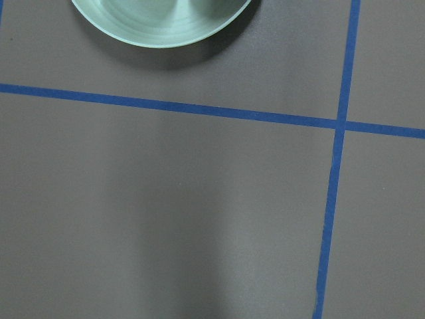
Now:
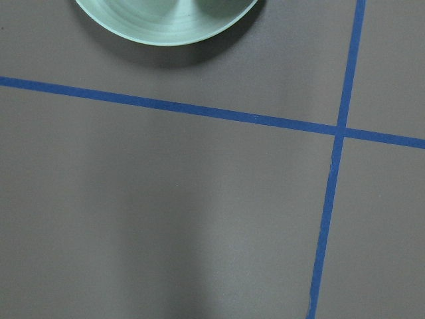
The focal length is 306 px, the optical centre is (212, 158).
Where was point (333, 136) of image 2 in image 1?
[333, 130]
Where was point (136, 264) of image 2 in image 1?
[143, 262]
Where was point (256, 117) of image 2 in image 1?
[256, 114]
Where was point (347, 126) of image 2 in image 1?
[347, 119]
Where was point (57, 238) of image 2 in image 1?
[67, 238]
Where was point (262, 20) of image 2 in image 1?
[259, 19]
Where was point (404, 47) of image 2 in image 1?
[401, 39]
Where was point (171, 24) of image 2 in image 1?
[170, 27]
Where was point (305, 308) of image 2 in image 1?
[313, 303]
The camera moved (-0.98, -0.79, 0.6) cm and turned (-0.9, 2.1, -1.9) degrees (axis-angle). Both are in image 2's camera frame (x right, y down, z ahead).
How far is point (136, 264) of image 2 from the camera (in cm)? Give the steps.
In image 1: (143, 262)
Lens distortion: small
Corrected for the turn = (143, 262) rotated by (0.9, -2.1, 1.9) degrees = (128, 255)
Disparity in y = 255 - 264 = -9 px, too small to triangulate
Depth by eye ≈ 34.4 cm
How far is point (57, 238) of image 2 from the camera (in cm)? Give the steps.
In image 1: (67, 238)
Lens distortion: small
Corrected for the turn = (67, 238) rotated by (0.9, -2.1, 1.9) degrees = (51, 229)
Disparity in y = 229 - 238 = -9 px, too small to triangulate
Depth by eye ≈ 34.4 cm
